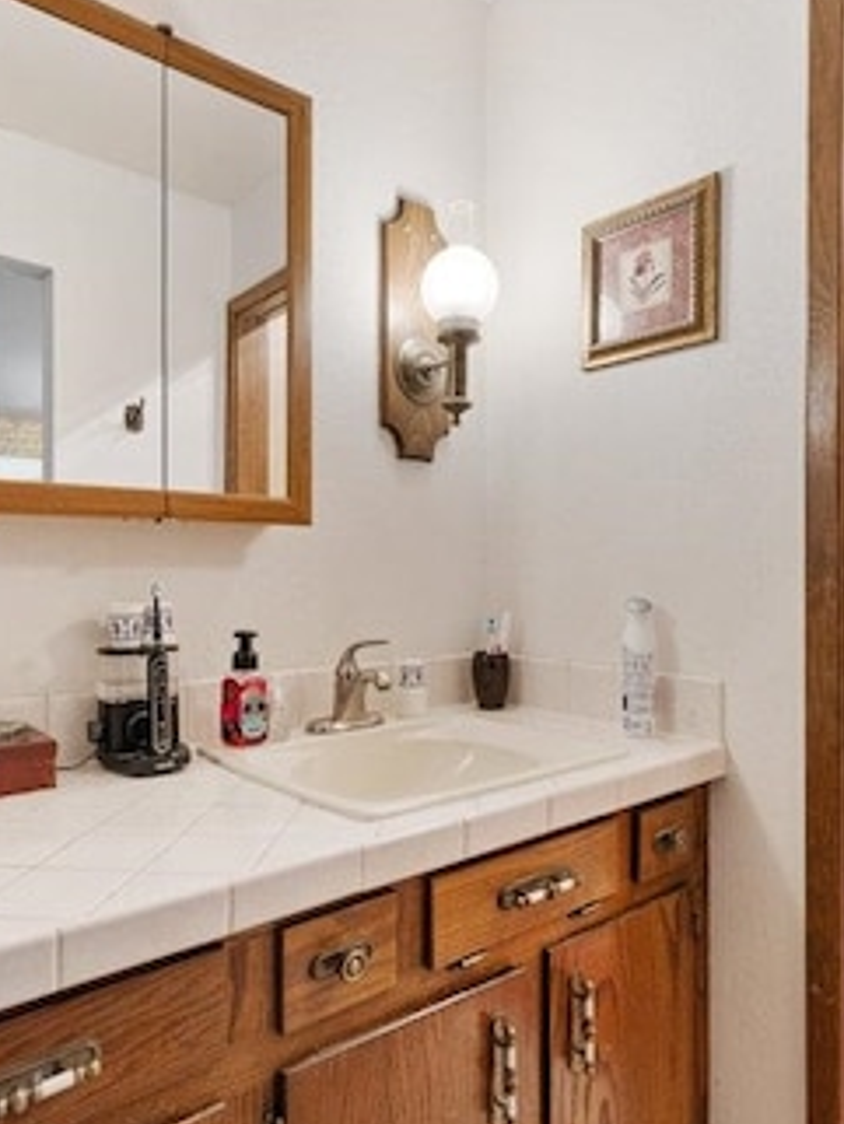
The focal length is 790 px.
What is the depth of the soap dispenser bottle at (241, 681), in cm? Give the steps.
Opposite edges: (245, 628), (244, 747)
Real size ≈ 19.9 cm
Size in pixels = sqrt((245 - 244)^2 + (747 - 628)^2) = 119 px
Distance = focal length * real size / size in pixels = 790 * 19.9 / 119 = 132.1 cm
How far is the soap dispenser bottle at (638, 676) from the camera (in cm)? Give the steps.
Opposite edges: (638, 597), (638, 737)
Real size ≈ 24.6 cm
Size in pixels = 737 - 597 = 140 px
Distance = focal length * real size / size in pixels = 790 * 24.6 / 140 = 138.8 cm
